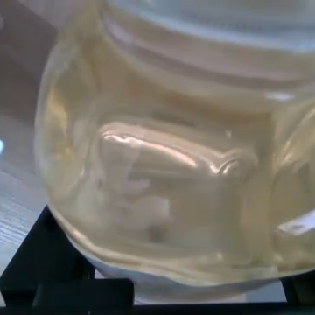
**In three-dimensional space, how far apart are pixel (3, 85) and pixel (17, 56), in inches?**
2.4 in

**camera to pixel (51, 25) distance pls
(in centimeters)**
48.4 cm

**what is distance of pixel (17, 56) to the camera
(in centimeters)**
41.5 cm

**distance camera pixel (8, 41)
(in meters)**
0.415 m

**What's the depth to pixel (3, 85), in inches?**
15.0 in

